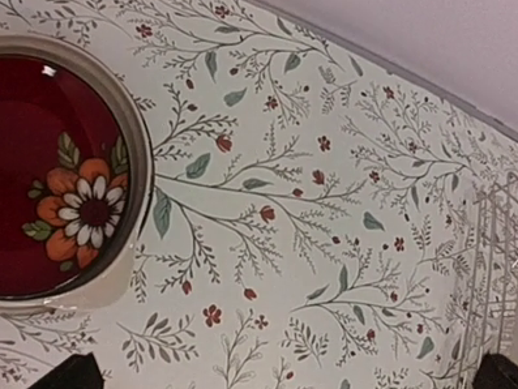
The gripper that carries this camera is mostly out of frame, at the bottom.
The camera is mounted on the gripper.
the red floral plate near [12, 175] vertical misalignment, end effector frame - down by 0.03 m
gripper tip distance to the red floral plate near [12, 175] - 0.23 m
